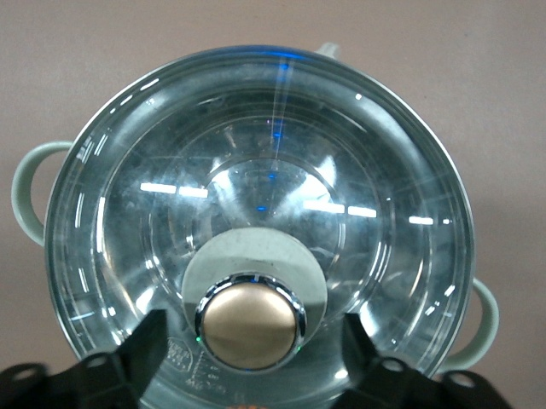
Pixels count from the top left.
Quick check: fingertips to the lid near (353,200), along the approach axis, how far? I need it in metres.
0.038 metres or so.

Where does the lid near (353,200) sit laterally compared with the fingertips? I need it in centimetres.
About 5.6 centimetres right, I think.

